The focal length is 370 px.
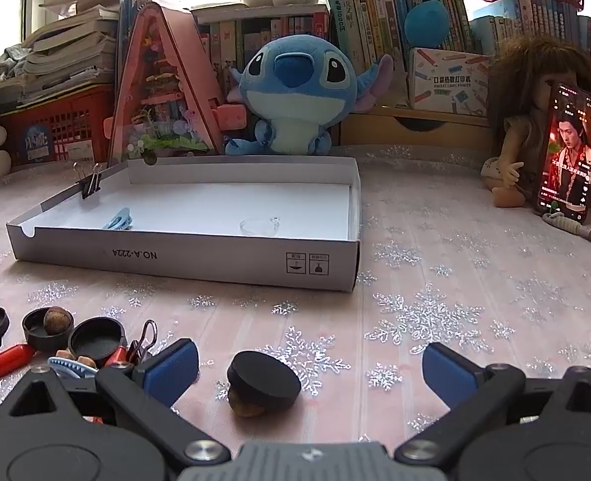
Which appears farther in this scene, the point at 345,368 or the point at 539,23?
the point at 539,23

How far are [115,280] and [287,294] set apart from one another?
12.4 centimetres

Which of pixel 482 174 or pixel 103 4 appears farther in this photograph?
pixel 103 4

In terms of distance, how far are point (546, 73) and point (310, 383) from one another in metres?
0.447

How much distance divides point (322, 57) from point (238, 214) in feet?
0.706

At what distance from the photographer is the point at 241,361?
6.24 inches

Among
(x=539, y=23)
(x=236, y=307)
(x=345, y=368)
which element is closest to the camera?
(x=345, y=368)

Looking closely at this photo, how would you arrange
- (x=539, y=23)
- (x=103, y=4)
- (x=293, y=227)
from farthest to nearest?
(x=103, y=4) > (x=539, y=23) > (x=293, y=227)

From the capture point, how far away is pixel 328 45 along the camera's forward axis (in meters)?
0.418

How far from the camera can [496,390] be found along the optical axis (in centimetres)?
7.1

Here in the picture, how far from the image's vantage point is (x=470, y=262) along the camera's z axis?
0.266 meters

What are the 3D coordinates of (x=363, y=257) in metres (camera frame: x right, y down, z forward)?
(0.051, 0.013, 0.275)

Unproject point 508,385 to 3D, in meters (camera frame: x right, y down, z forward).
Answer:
(0.050, 0.034, 0.072)

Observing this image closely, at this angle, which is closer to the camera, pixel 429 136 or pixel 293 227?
pixel 293 227

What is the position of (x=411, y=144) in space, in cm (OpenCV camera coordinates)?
(16.8, -14.2, 51.4)

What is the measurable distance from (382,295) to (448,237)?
115 millimetres

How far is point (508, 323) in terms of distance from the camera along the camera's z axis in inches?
7.79

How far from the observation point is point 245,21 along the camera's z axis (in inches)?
20.35

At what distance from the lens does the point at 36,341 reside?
0.168m

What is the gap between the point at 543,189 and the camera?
1.175 ft

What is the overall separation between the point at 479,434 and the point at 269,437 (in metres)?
0.103

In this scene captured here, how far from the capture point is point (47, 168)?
54.7cm

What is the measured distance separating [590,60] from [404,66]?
29.6 centimetres
